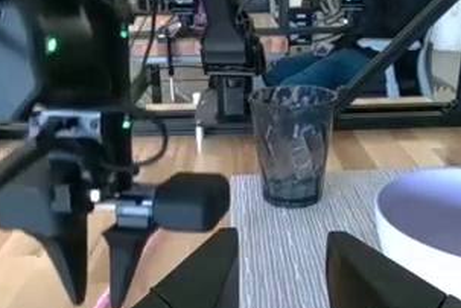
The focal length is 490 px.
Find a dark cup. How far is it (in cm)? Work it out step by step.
Pixel: (292, 110)
Opposite edges: (292, 86), (292, 206)
Apparent size = 206 − 86 = 120 px
Real size ≈ 13.5 cm
Depth = focal length × real size / apparent size = 490 × 13.5 / 120 = 55.1 cm
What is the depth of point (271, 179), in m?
0.553
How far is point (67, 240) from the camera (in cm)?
35.0
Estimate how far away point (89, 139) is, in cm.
30.9
